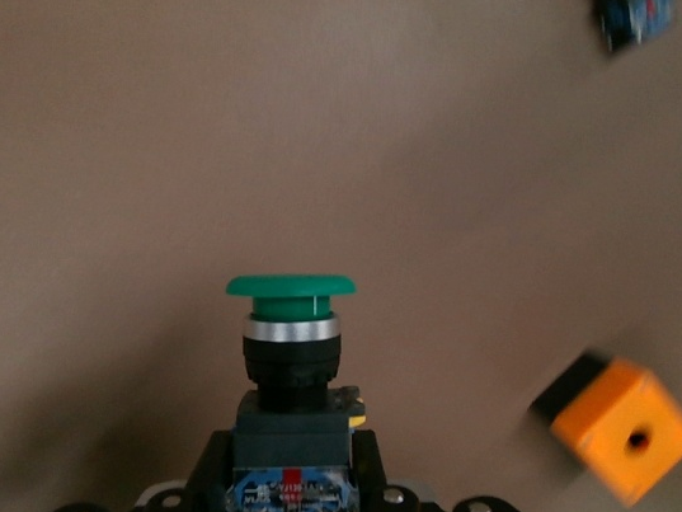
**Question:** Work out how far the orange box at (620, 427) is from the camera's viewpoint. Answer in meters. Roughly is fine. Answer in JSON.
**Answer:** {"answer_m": 0.36}

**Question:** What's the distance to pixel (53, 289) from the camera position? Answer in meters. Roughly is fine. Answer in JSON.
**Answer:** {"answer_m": 0.33}

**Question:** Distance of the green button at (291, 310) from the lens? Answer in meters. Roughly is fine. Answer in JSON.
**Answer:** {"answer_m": 0.14}

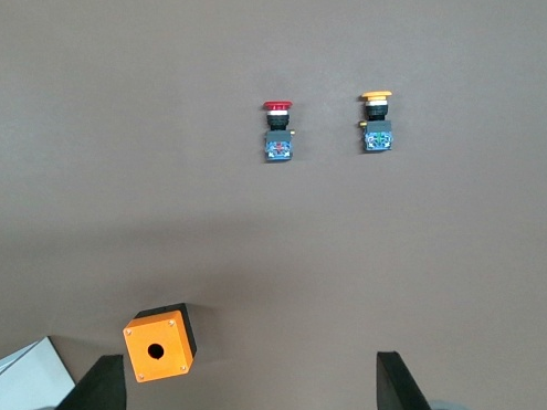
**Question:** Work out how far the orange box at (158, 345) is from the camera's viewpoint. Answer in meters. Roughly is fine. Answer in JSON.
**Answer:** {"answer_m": 0.57}

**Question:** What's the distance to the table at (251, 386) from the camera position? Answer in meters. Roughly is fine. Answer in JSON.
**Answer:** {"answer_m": 0.63}

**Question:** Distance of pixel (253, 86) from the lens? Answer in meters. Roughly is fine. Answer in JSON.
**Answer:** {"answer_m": 0.58}

